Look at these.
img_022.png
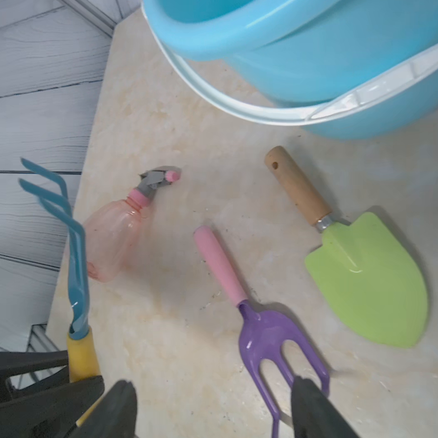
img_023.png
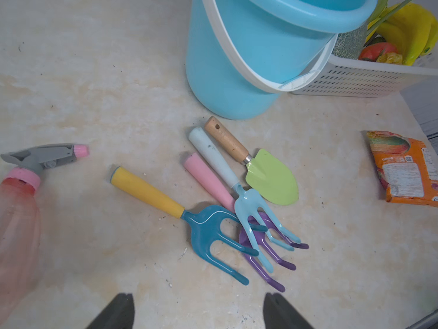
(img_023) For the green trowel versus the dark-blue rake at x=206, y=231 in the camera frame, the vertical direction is up.
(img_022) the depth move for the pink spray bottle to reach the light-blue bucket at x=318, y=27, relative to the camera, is closer
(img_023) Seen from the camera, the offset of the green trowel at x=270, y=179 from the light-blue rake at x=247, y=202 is 0.045 metres to the right, 0.032 metres up and 0.032 metres forward.
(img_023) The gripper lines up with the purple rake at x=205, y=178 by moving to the right.
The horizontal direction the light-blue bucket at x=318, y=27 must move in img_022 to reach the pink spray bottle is left.
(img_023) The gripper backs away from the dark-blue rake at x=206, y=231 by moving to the left.
